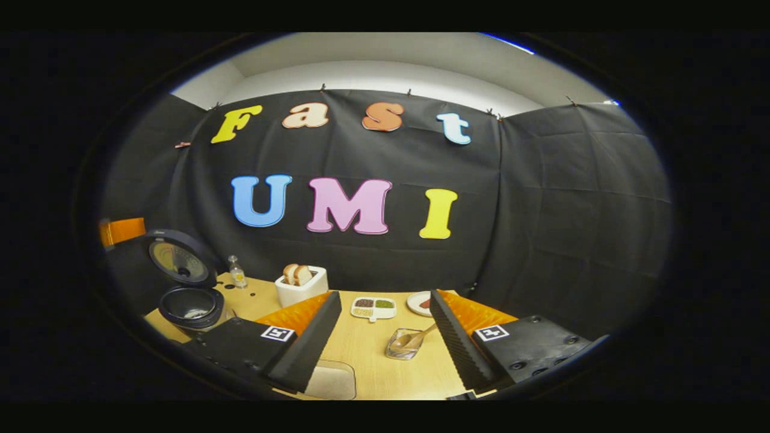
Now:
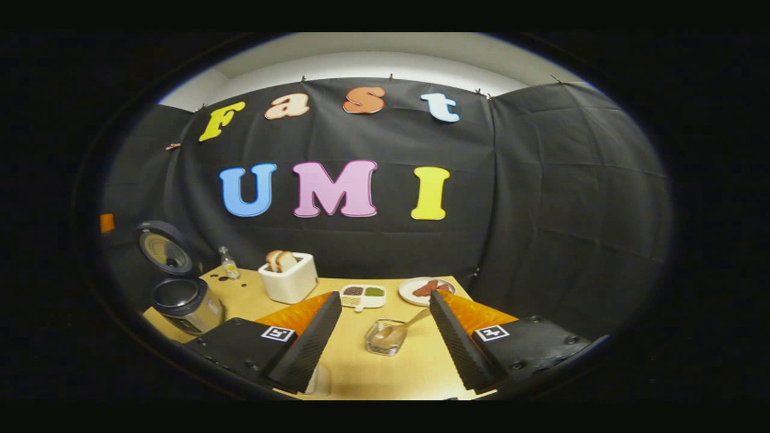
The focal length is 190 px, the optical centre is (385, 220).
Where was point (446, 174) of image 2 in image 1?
[454, 196]
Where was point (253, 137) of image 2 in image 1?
[269, 145]
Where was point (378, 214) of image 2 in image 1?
[389, 232]
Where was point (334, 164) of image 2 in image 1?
[350, 181]
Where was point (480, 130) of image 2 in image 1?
[488, 152]
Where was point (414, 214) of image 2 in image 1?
[422, 233]
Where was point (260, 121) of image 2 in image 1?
[277, 129]
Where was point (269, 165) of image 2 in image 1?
[284, 176]
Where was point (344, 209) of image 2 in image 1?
[357, 226]
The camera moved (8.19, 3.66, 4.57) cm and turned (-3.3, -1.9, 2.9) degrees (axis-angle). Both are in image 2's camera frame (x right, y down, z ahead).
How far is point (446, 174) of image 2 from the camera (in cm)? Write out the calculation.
Match in image 1: (454, 196)
Lens distortion: too large to triangulate
Depth by eye ~ 83.7 cm
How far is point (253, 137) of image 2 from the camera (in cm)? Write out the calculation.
Match in image 1: (269, 145)
Lens distortion: too large to triangulate
Depth by eye ~ 69.2 cm
